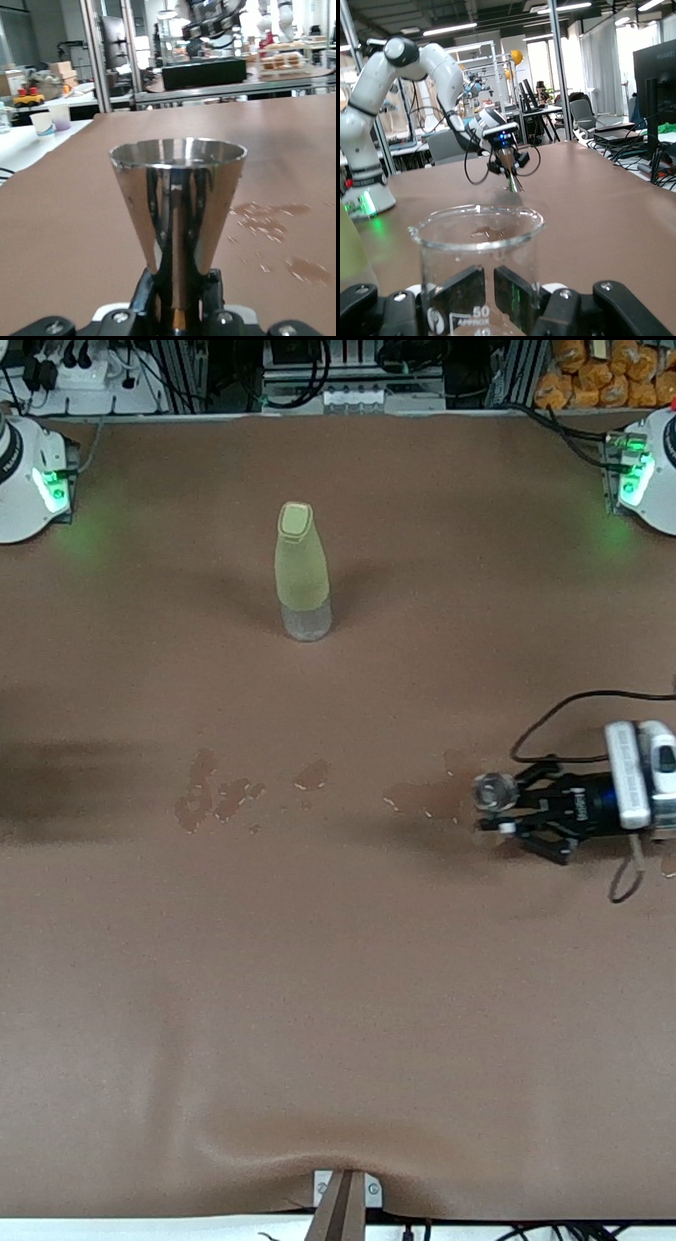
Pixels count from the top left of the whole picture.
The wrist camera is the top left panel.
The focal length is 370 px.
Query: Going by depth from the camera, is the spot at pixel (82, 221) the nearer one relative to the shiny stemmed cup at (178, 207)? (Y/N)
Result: N
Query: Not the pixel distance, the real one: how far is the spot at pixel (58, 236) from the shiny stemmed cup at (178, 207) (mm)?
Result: about 483 millimeters
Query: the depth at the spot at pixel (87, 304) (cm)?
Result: about 40.0 centimeters
